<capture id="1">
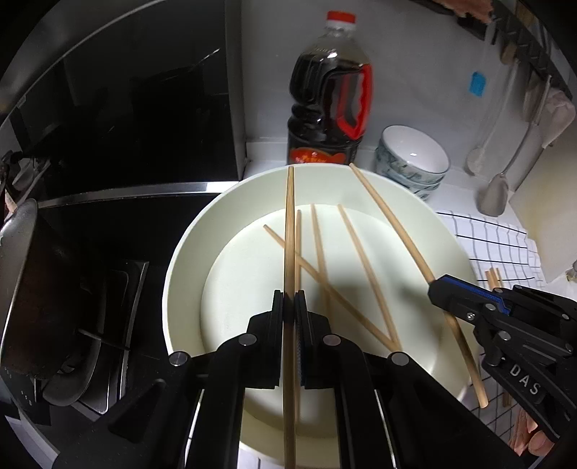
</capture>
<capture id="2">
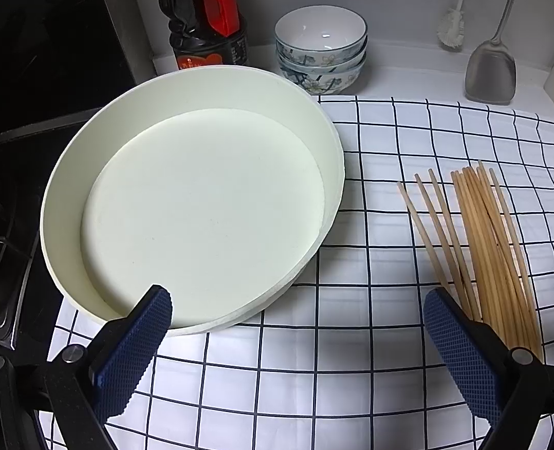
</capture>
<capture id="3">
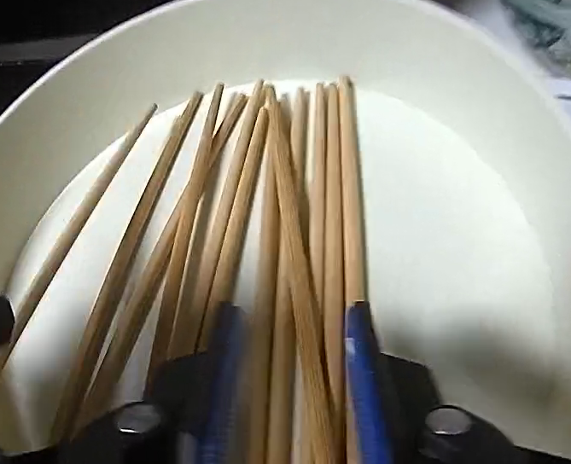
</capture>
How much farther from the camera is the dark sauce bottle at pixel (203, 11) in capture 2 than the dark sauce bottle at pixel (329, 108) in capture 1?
0.079 metres
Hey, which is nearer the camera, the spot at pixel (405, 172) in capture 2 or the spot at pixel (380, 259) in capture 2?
the spot at pixel (380, 259) in capture 2
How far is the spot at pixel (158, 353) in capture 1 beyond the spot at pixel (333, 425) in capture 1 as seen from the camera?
roughly 0.047 metres
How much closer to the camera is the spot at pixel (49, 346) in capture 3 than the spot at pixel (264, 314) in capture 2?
0.036 metres
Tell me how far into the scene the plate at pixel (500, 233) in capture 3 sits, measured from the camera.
roughly 0.197 metres
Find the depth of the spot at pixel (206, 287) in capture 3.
roughly 0.220 metres
